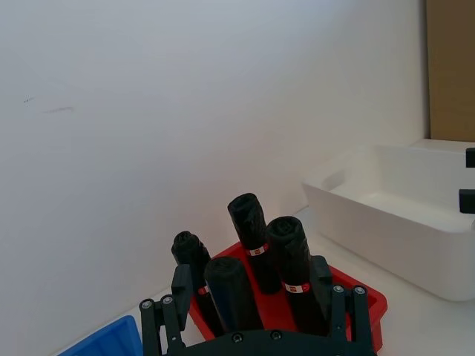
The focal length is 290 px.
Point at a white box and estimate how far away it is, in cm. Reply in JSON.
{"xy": [383, 200], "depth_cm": 59.4}
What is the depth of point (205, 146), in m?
0.529
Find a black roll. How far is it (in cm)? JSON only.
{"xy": [245, 209], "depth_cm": 39.1}
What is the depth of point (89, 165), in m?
0.443
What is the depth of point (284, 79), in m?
0.584
